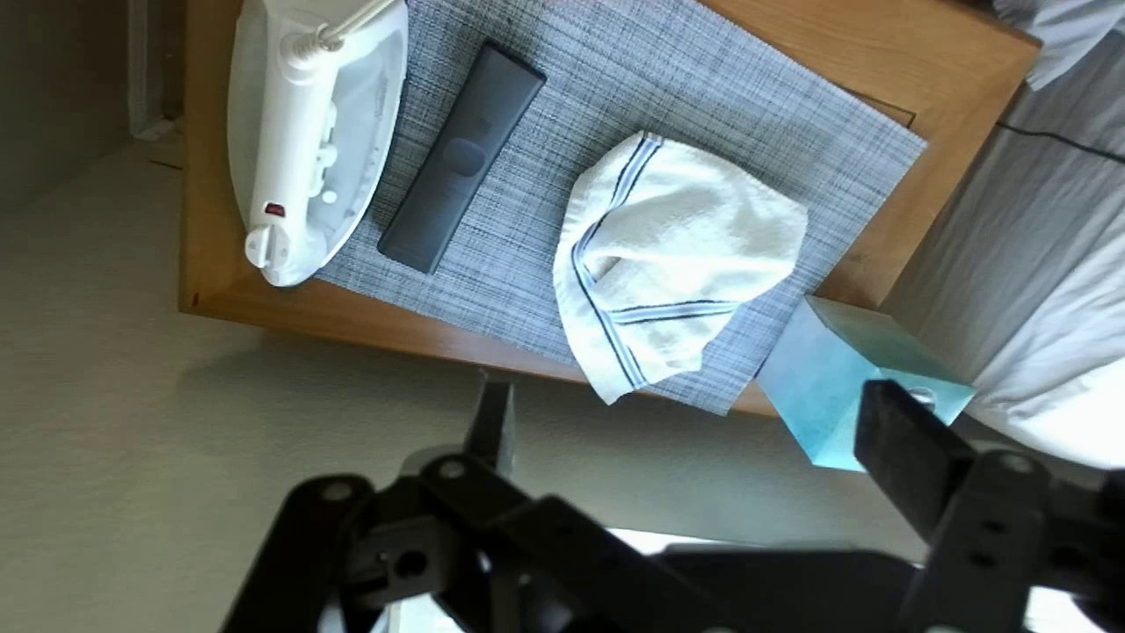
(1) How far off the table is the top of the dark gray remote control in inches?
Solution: Its top is 1.2 in up.
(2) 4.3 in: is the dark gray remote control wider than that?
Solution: no
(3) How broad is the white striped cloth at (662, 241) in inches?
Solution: I'd put it at 8.6 in.
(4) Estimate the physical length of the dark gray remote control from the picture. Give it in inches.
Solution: Approximately 7.4 in.
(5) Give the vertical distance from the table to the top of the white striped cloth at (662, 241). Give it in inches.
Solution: Its top is 1.7 in up.
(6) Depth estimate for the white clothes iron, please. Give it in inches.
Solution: Its depth is about 14.3 in.
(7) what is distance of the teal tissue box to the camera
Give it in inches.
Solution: 23.8 in from the camera.
